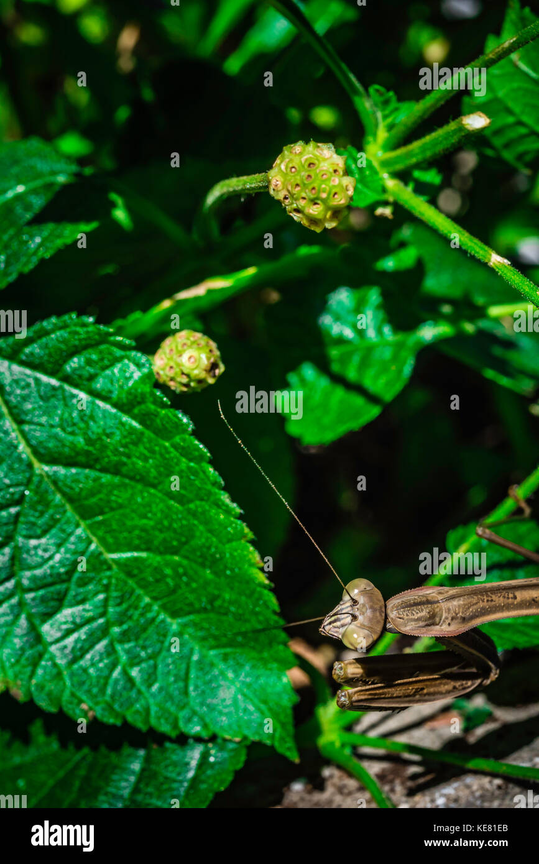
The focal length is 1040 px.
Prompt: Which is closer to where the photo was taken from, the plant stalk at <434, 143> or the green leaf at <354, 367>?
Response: The plant stalk.

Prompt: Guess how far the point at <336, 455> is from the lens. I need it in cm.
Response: 18.1 centimetres.

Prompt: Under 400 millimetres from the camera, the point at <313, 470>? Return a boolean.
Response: True

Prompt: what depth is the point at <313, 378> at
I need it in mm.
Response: 137 millimetres.

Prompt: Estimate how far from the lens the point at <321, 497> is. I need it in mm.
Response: 176 millimetres.

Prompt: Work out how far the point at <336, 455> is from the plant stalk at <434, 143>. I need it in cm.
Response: 7.9 centimetres.

